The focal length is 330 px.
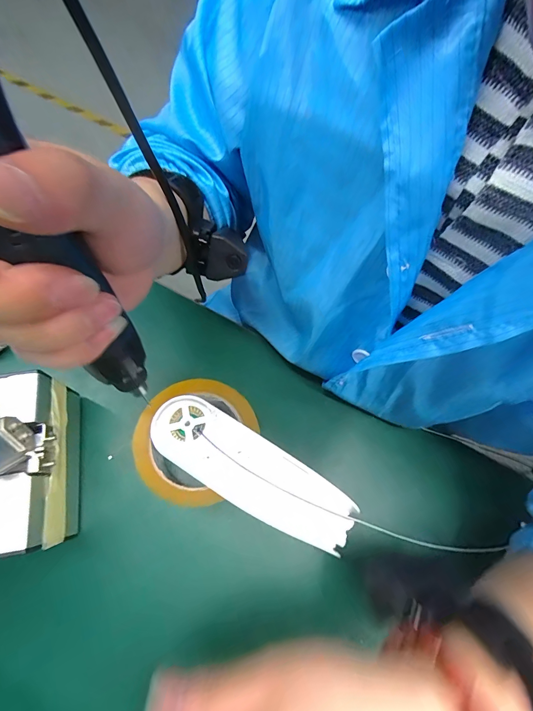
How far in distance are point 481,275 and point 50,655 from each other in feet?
1.292

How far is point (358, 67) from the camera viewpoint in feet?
0.575

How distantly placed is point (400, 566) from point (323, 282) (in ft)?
0.839

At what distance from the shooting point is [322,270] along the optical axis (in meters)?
0.255

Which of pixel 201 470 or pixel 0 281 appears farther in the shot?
pixel 201 470

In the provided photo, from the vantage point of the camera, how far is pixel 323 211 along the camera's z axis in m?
0.234

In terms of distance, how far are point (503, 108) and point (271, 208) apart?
6.00 inches

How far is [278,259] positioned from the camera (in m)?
0.284

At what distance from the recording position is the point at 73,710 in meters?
0.235

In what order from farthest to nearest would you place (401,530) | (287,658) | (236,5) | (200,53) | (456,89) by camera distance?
(401,530)
(200,53)
(236,5)
(287,658)
(456,89)

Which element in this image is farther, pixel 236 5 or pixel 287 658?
pixel 236 5

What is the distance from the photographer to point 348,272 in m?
0.236

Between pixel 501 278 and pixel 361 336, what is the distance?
120mm

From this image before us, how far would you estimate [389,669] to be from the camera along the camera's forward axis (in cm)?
16.1

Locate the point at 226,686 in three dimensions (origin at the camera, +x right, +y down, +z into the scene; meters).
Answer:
(-0.020, 0.164, 0.164)

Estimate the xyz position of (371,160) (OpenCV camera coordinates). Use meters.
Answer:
(0.063, -0.116, 0.197)

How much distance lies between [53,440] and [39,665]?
164 mm

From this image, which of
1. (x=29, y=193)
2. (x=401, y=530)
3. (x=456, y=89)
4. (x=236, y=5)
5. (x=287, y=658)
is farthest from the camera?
(x=401, y=530)

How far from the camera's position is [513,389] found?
20.5cm

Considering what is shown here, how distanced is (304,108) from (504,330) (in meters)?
0.177

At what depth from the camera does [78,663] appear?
246 mm

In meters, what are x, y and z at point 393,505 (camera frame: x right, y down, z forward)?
(0.119, 0.141, 0.309)

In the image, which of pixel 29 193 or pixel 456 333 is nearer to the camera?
pixel 29 193
